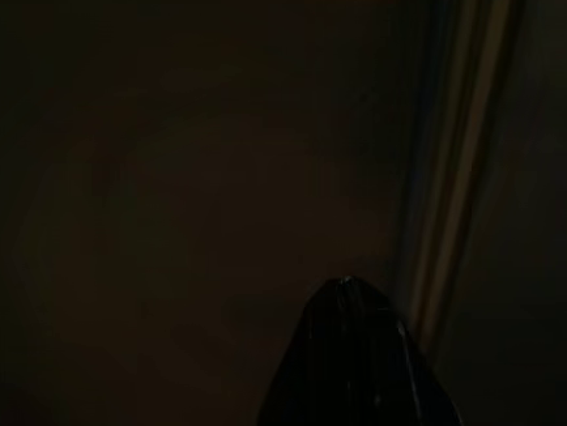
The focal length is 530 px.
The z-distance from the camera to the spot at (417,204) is 10.2 cm.
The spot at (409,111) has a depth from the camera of 9.6 cm.
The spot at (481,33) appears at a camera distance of 8.7 cm.
